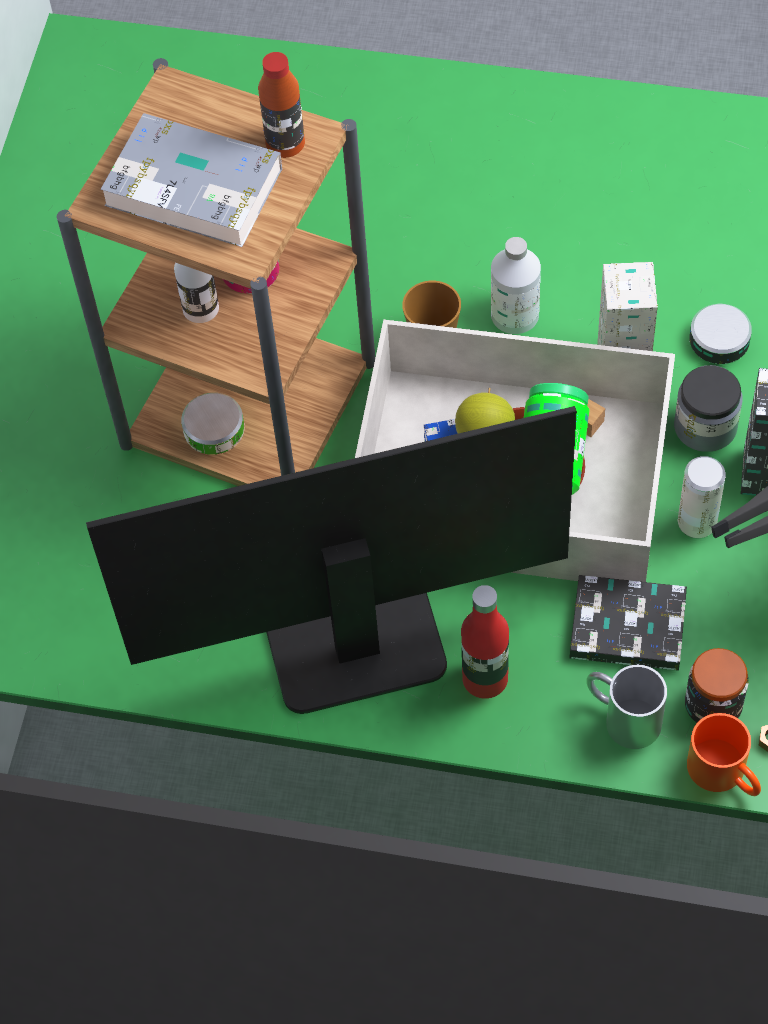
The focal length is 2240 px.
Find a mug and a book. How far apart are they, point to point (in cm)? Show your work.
Mug: at (632, 704), depth ≈ 290.0 cm
Book: at (192, 179), depth ≈ 265.6 cm
Difference in the image plane ≈ 84.5 cm
Depth difference = 290.0 − 265.6 = 24.4 cm
Total distance = √(difference in the image plane² + depth difference²) = √(84.5² + 24.4²) = 88.0 cm
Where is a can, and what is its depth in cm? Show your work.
Position in the image: (720, 333)
Edges: (690, 334), (750, 334)
Apparent size = 750 − 690 = 60 px
Actual size ≈ 8.4 cm
Distance = focal length × actual size / apparent size = 2240 × 8.4 / 60 = 313.6 cm
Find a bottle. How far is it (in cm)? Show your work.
Position in the image: (196, 294)
Edges: (179, 295), (215, 287)
Apparent size = √((215 − 179)² + (295 − 287)²) = 37 px
Actual size ≈ 4.7 cm
Distance = focal length × actual size / apparent size = 2240 × 4.7 / 37 = 284.5 cm
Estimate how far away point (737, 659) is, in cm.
282.5
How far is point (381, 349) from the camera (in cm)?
305.0
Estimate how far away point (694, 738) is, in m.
2.825
